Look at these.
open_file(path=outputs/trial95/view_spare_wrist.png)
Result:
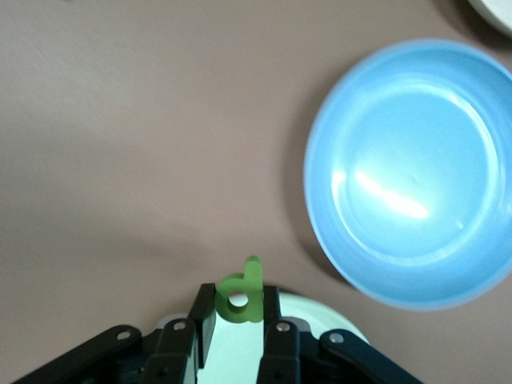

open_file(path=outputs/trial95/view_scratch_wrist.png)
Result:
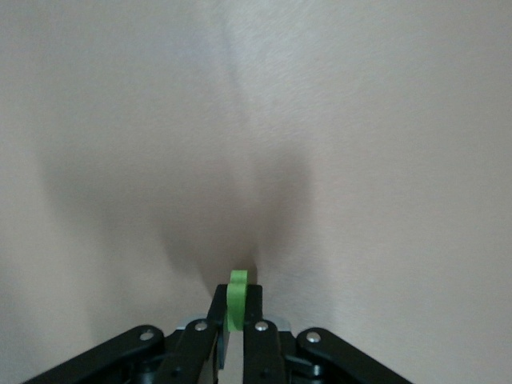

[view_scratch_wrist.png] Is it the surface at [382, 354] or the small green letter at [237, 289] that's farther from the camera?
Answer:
The surface at [382, 354].
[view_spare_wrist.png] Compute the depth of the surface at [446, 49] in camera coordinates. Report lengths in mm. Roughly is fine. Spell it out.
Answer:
Two hundred eighteen millimetres.
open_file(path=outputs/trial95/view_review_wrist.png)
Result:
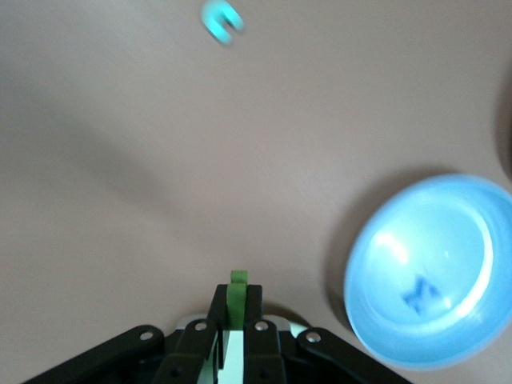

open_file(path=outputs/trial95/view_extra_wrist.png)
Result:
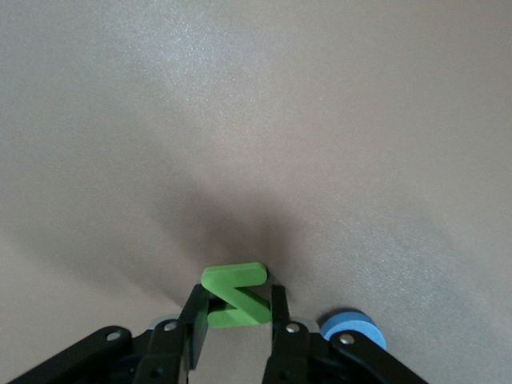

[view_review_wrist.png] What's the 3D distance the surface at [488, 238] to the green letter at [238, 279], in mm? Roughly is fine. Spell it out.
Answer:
Two hundred ninety-two millimetres.
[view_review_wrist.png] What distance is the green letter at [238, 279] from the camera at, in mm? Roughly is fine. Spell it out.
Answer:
One hundred fifty-three millimetres.
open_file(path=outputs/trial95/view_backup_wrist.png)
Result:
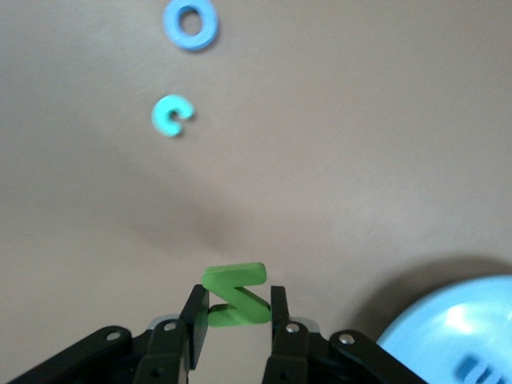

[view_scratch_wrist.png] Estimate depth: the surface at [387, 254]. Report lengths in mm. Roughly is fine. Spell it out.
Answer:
One hundred fifty-nine millimetres.
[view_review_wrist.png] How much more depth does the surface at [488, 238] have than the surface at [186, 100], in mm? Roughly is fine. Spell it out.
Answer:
Sixty-two millimetres.
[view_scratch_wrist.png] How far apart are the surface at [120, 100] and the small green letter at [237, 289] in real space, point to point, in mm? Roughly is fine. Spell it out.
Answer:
One hundred two millimetres.
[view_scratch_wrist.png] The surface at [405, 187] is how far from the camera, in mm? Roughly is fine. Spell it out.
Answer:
One hundred fifty-three millimetres.
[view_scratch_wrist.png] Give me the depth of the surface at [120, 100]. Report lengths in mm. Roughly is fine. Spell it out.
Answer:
One hundred forty-two millimetres.
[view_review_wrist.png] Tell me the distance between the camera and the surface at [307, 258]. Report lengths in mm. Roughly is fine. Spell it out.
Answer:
Two hundred ninety-eight millimetres.
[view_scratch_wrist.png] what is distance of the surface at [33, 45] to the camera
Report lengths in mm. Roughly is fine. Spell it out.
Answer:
One hundred thirty-six millimetres.
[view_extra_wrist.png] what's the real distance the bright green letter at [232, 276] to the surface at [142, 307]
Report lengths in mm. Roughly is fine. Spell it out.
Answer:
Fifty-three millimetres.
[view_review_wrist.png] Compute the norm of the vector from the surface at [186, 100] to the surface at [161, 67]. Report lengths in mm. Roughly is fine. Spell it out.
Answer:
Thirty-one millimetres.
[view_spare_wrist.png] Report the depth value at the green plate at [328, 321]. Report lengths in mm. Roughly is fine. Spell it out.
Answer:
Two hundred thirty-three millimetres.
